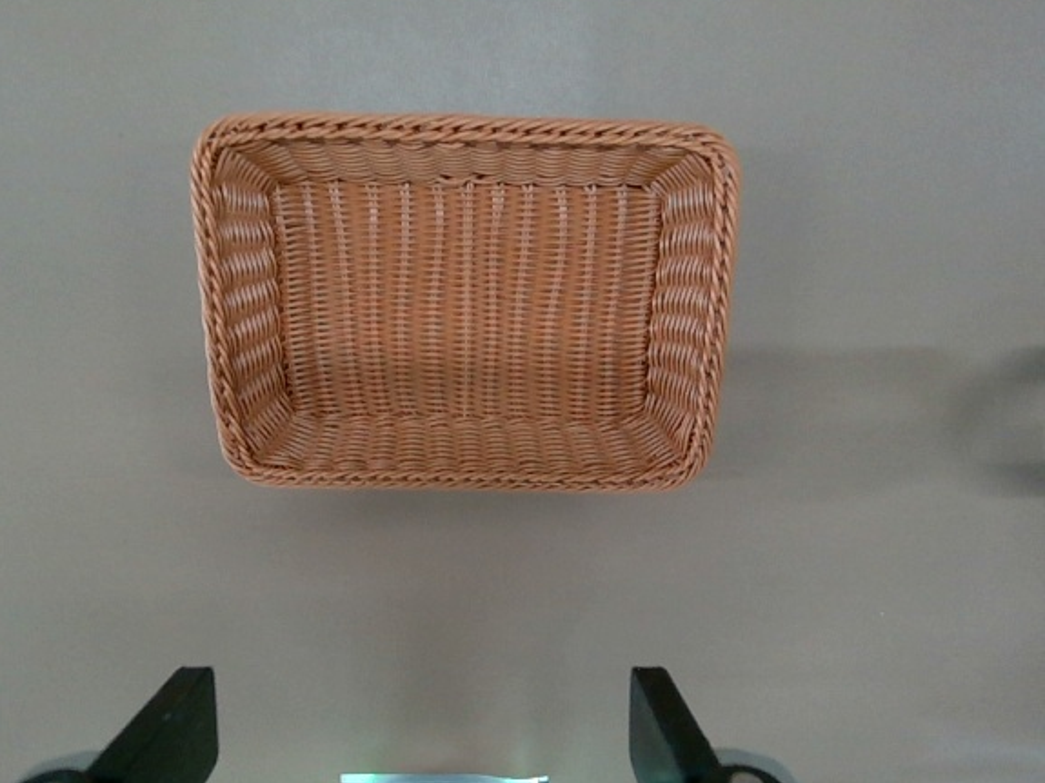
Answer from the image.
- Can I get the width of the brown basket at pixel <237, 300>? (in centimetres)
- 23.9 cm
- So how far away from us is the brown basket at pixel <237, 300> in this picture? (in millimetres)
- 470 mm
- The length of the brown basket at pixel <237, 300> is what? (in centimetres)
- 34.1 cm
